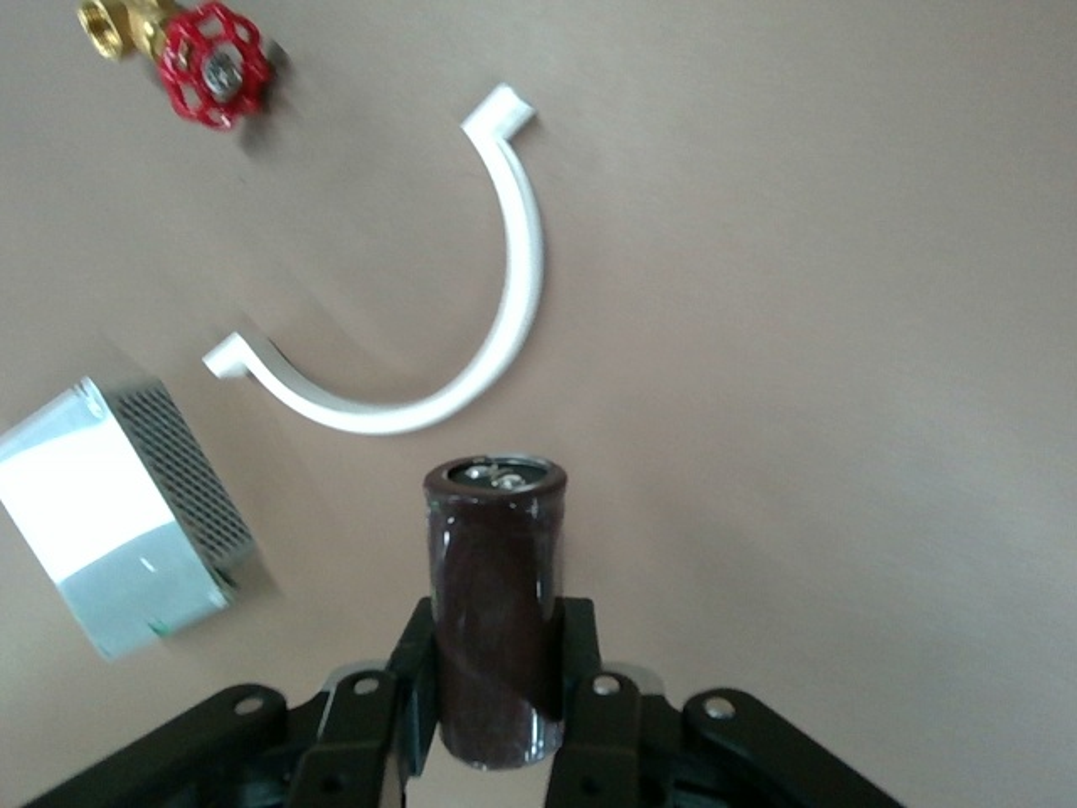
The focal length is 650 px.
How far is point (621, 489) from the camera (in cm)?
31.2
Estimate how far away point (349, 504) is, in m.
0.347
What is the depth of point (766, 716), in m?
0.108
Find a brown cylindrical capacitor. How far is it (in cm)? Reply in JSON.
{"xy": [495, 517], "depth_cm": 12.8}
